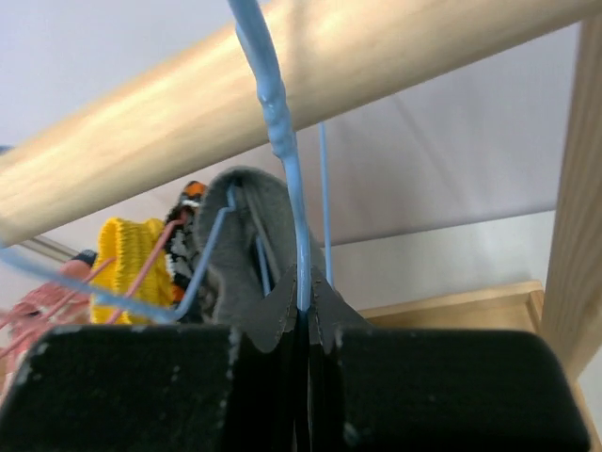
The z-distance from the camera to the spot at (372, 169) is 52.9 centimetres.
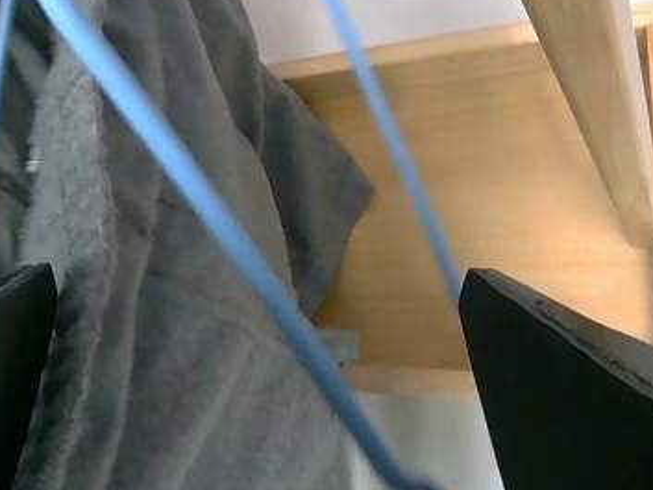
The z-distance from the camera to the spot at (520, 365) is 12.4 centimetres.
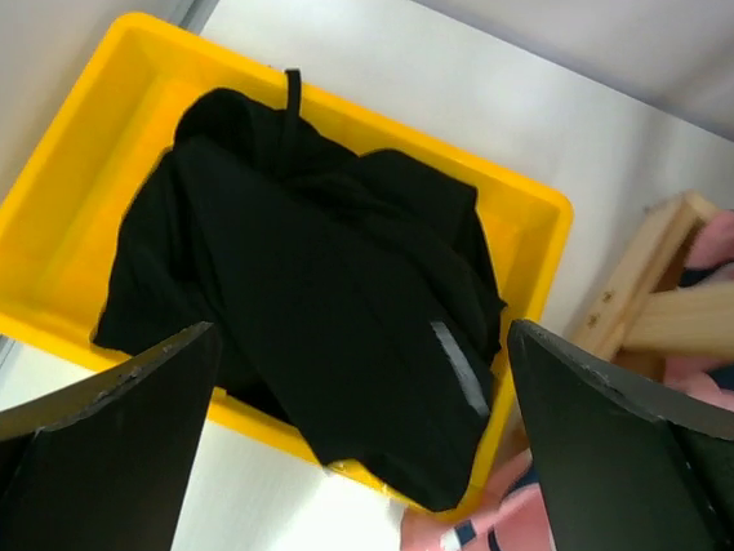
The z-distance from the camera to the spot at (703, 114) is 45.9 centimetres.
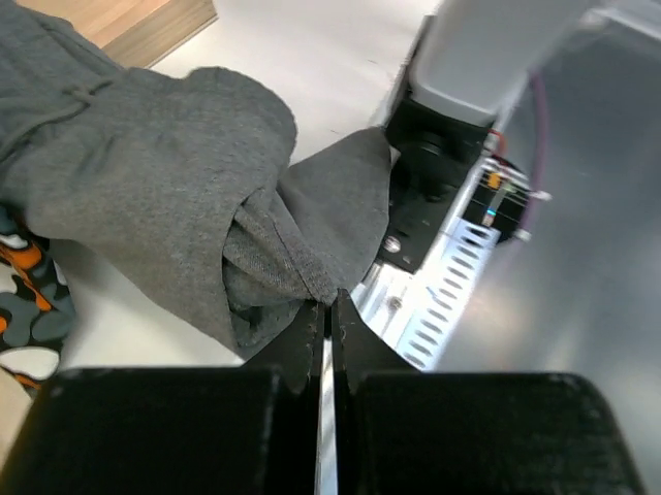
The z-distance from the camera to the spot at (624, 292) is 36.4 centimetres.
